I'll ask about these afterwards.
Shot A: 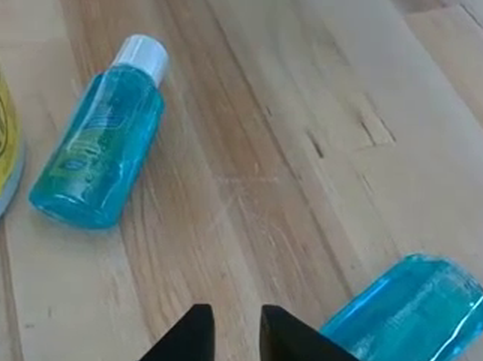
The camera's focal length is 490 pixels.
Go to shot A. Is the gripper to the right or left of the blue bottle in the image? Right.
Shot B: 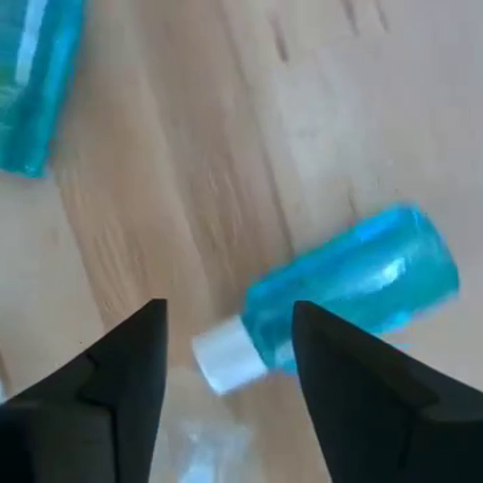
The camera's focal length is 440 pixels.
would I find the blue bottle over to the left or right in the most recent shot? Right.
